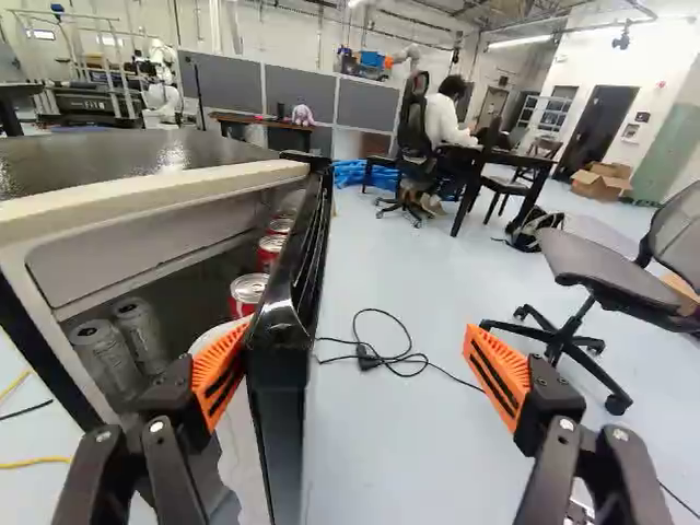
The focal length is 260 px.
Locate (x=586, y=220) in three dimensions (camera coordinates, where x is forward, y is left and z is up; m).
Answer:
(3.753, -3.280, 0.758)

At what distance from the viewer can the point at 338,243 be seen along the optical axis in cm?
205.1

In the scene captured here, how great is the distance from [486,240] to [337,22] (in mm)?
7114

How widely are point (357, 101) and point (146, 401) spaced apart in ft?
13.257

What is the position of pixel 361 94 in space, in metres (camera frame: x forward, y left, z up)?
(3.407, -0.010, 2.330)

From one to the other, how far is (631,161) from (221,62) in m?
7.234

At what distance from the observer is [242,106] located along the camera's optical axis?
2.928 metres

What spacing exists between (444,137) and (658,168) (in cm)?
590.7

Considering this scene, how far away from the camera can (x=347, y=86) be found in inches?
129.54

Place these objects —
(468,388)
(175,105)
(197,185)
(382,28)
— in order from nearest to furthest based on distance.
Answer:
1. (197,185)
2. (468,388)
3. (175,105)
4. (382,28)

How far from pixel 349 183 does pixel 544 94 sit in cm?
649.6

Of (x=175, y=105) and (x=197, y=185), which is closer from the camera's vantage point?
(x=197, y=185)

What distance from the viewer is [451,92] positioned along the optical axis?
226.0 centimetres

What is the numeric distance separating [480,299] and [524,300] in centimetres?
32.7

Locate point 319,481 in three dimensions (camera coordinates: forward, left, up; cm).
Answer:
(72.8, 11.4, -58.7)

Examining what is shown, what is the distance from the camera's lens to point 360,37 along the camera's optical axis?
21.316 ft

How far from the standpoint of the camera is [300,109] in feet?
9.192

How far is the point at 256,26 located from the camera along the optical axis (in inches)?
237.50

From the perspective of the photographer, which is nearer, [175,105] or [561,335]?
[561,335]

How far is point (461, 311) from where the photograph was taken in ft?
5.044

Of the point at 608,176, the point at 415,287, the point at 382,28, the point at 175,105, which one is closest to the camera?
the point at 415,287

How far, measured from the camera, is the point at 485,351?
0.495 ft

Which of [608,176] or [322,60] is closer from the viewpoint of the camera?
[608,176]
